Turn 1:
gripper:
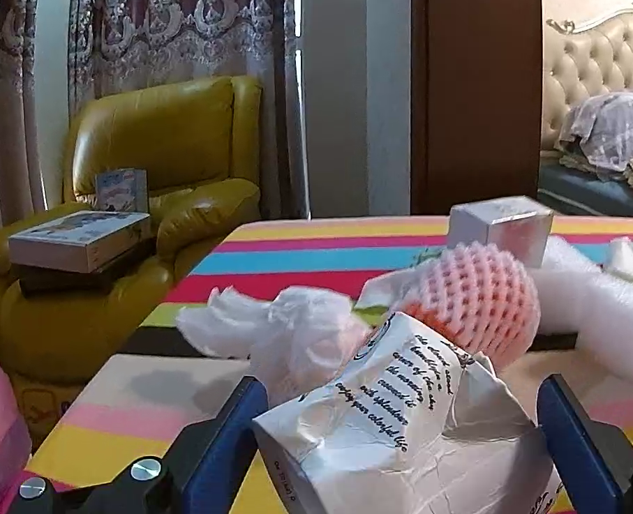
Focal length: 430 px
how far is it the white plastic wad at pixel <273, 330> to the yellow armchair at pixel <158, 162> About 145.4cm
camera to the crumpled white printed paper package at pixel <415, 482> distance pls About 8.0cm
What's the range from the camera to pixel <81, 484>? About 18.8cm
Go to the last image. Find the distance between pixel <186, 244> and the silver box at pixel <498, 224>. About 90.1cm
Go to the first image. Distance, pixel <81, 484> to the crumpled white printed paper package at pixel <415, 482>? About 20.3cm
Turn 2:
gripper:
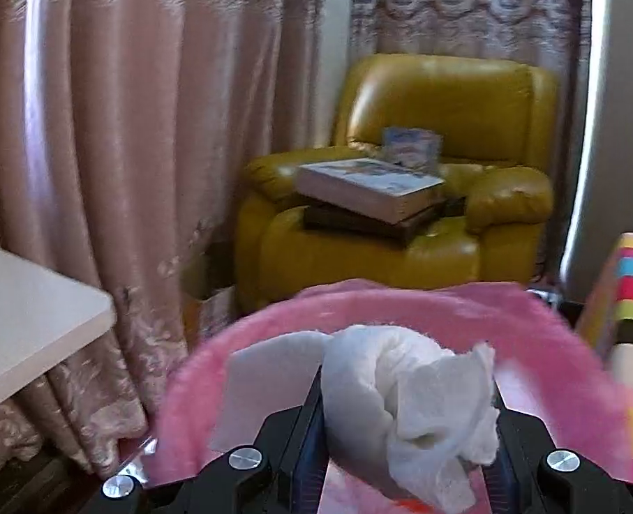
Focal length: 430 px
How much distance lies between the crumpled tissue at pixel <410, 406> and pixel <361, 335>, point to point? About 2.4cm
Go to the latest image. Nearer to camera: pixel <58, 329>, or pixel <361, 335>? Pixel <361, 335>
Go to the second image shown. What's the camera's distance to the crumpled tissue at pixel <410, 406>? About 8.6cm
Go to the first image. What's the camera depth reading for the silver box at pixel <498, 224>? About 24.8cm
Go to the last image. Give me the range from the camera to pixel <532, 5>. About 142.6cm
